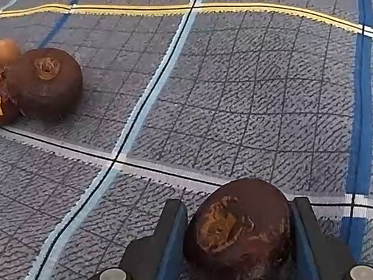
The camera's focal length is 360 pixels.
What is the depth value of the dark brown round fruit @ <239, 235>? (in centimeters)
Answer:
About 10.3 centimeters
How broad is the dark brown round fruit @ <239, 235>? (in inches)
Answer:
About 1.3 inches
